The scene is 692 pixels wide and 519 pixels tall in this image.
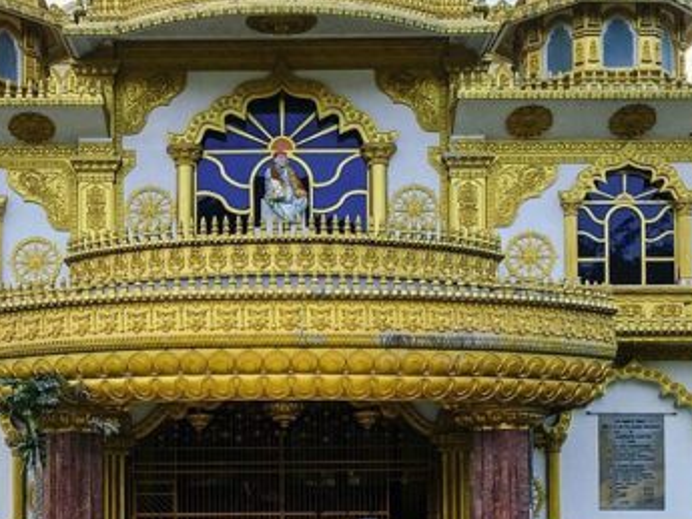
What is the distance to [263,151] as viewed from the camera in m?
26.4

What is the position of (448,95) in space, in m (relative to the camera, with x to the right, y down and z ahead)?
(1.67, -2.69, 26.53)

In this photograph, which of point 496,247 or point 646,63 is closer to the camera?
point 496,247

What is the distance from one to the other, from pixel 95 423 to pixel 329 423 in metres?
4.76

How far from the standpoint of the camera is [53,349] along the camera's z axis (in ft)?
69.1

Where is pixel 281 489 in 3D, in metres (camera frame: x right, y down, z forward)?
(-1.01, 3.60, 25.47)

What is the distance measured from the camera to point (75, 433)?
22.3 metres

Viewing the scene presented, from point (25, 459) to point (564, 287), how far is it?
797 centimetres

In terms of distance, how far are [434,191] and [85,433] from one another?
744 centimetres

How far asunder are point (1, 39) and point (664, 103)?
11.4 meters

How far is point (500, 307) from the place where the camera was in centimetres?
2135

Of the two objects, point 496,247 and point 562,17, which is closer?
point 496,247

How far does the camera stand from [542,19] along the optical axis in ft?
93.5

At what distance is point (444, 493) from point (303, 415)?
2510mm

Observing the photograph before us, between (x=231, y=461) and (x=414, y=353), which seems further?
(x=231, y=461)

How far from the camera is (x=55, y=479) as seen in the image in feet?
73.2

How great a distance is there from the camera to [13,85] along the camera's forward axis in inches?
1095

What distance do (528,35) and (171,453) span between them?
388 inches

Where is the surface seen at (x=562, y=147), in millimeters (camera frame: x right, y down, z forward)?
(3550, -1847, 26726)

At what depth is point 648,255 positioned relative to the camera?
26694 millimetres

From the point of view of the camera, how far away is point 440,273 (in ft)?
70.0
